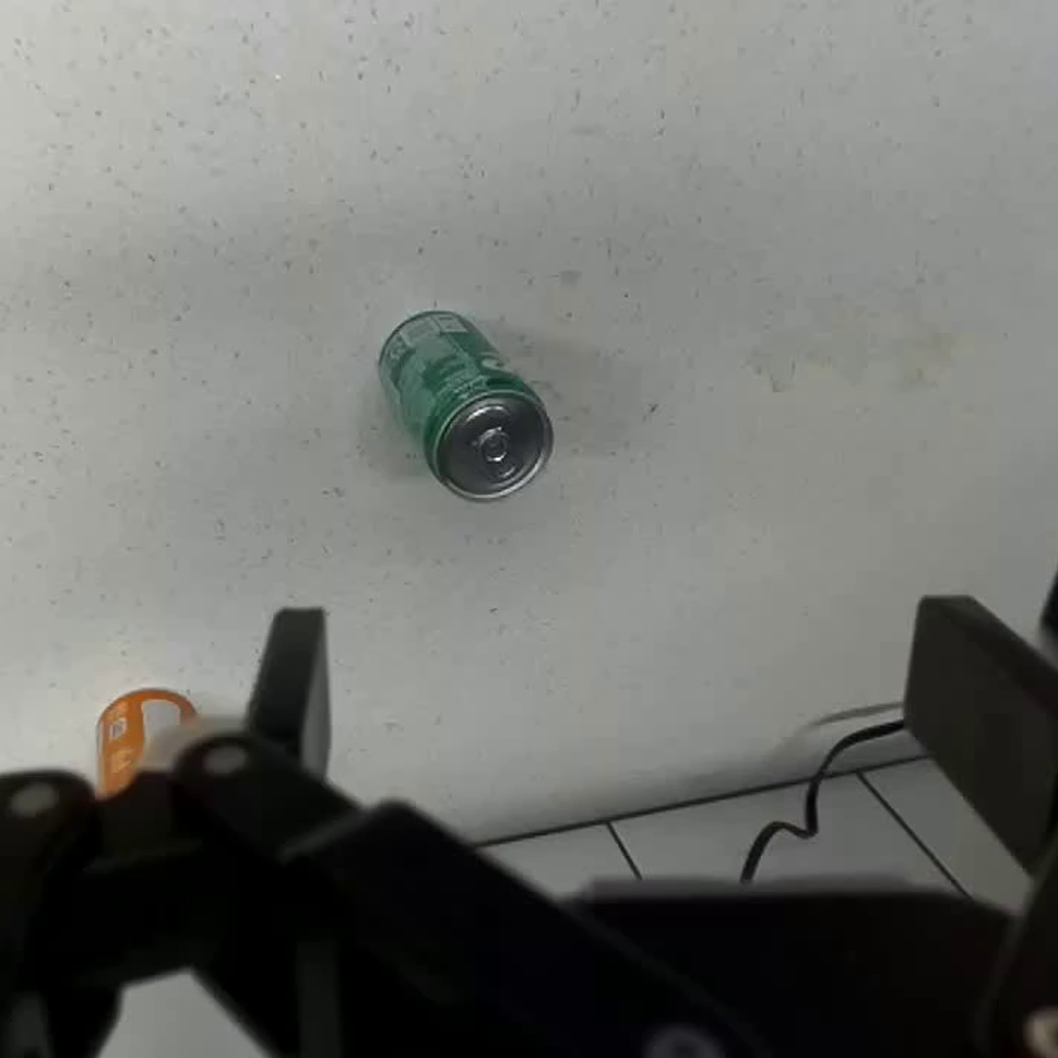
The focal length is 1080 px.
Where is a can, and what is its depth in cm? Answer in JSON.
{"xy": [467, 406], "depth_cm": 45.9}
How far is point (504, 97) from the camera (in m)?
0.50
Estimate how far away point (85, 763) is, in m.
0.62
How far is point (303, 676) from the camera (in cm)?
13.8
